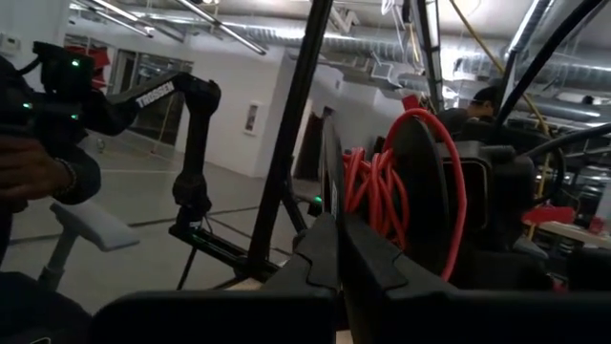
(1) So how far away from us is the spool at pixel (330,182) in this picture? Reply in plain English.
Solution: Roughly 11.7 centimetres from the viewpoint.
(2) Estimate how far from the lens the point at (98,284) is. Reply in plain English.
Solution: It's 180.5 centimetres away.
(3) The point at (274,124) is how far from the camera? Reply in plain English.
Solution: Around 561.7 centimetres.
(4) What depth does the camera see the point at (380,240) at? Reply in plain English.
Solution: Looks like 8.1 centimetres.
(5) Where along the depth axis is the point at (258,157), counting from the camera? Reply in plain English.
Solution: Close to 560.2 centimetres.
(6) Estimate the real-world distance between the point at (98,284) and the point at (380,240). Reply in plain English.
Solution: About 222.3 centimetres.
